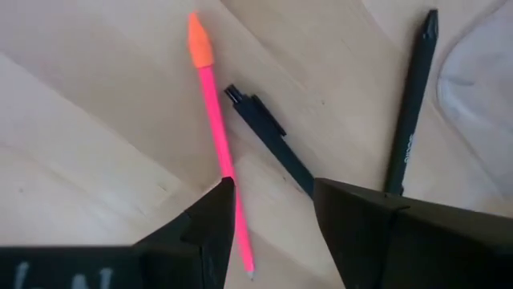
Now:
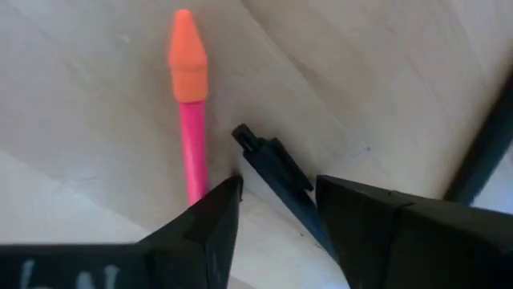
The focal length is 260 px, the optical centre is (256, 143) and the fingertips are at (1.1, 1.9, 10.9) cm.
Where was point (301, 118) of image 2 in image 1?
[271, 79]
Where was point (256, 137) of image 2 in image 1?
[241, 93]
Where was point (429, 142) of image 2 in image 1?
[367, 97]
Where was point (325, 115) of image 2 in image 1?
[287, 77]
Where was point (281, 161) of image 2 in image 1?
[260, 112]
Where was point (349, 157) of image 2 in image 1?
[310, 109]
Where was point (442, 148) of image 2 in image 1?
[378, 101]
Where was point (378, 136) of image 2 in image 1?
[328, 93]
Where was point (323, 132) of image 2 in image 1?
[287, 90]
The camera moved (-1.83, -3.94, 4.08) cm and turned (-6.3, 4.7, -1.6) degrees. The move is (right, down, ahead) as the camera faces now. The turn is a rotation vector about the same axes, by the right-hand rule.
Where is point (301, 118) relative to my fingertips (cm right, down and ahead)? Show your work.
Match in image 1: (271, 79)
Lens distortion: small
Without the rotation = (271, 79) rotated by (6.3, -4.7, 1.6) degrees = (252, 48)
Disparity in y = 48 − 118 = -70 px
Pixels from centre = 48 − 143 = -95 px
Depth = (focal length × move down − pixels from centre × move ahead) / disparity = (260 × (-3.94) − (-95) × 4.08) / (-70) = (-1024.4 − (-387.6)) / (-70) = -636.8 / (-70) = 9.1 cm
Right of the camera = (x − centre x) × depth / focal length = (301 − 256) × 9.1 / 260 = 1.6 cm
Down from the camera = (y − centre y) × depth / focal length = (118 − 143) × 9.1 / 260 = -0.9 cm
Offset = (right, down, depth) − fingertips = (1.6, -0.9, 9.1) − (1.1, 1.9, 10.9) = (0.5, -2.8, -1.8) cm
Between the fingers? no
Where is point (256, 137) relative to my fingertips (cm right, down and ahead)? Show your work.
Match in image 1: (241, 93)
Lens distortion: small
Without the rotation = (241, 93) rotated by (6.3, -4.7, 1.6) degrees = (221, 61)
Disparity in y = 61 − 137 = -76 px
Pixels from centre = 61 − 143 = -82 px
Depth = (focal length × move down − pixels from centre × move ahead) / disparity = (260 × (-3.94) − (-82) × 4.08) / (-76) = (-1024.4 − (-334.56)) / (-76) = -689.84 / (-76) = 9.1 cm
Right of the camera = (x − centre x) × depth / focal length = (256 − 256) × 9.1 / 260 = 0.0 cm
Down from the camera = (y − centre y) × depth / focal length = (137 − 143) × 9.1 / 260 = -0.2 cm
Offset = (right, down, depth) − fingertips = (0.0, -0.2, 9.1) − (1.1, 1.9, 10.9) = (-1.1, -2.1, -1.8) cm
Between the fingers? no
